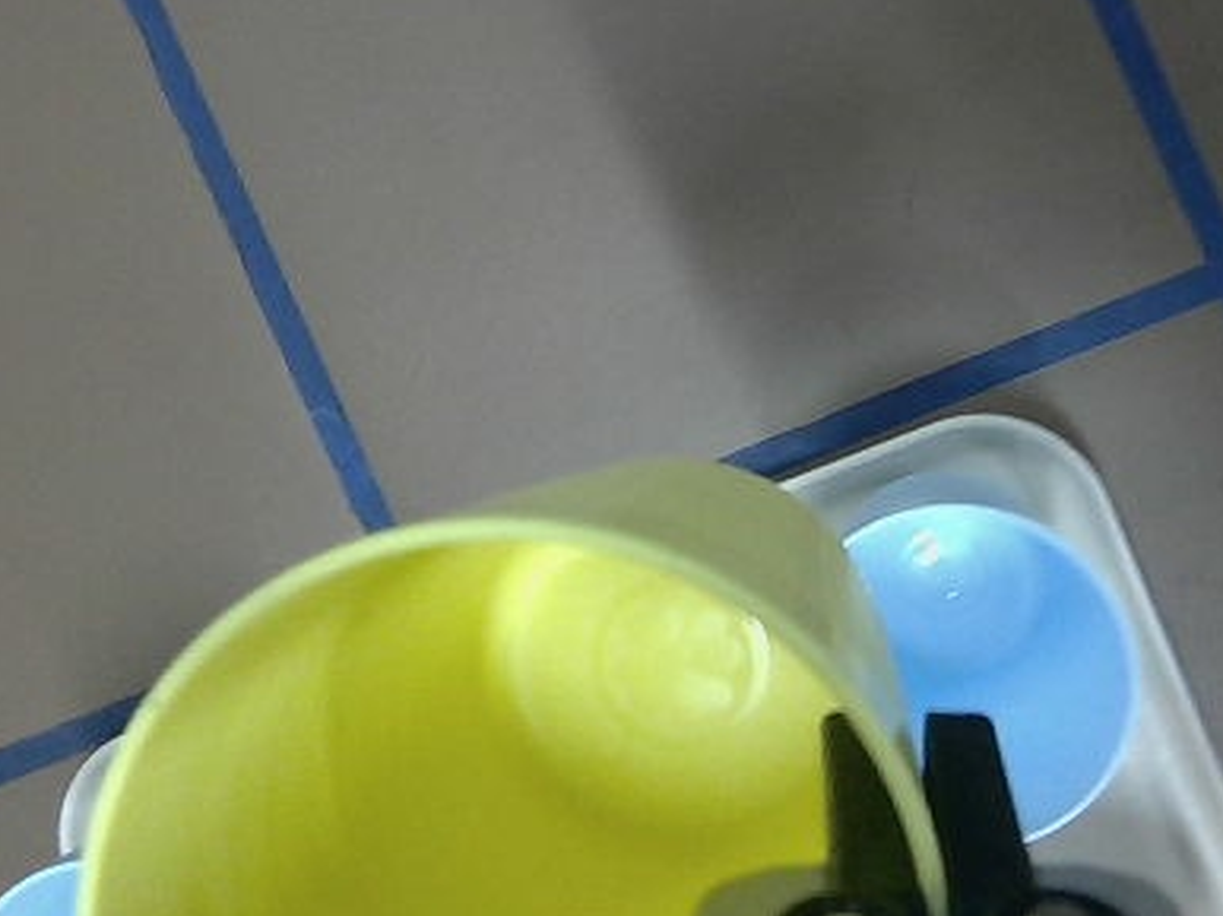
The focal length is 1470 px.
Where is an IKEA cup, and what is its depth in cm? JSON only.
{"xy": [521, 721], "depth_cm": 21.7}
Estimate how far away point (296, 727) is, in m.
0.174
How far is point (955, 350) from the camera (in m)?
0.393
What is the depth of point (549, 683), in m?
0.220
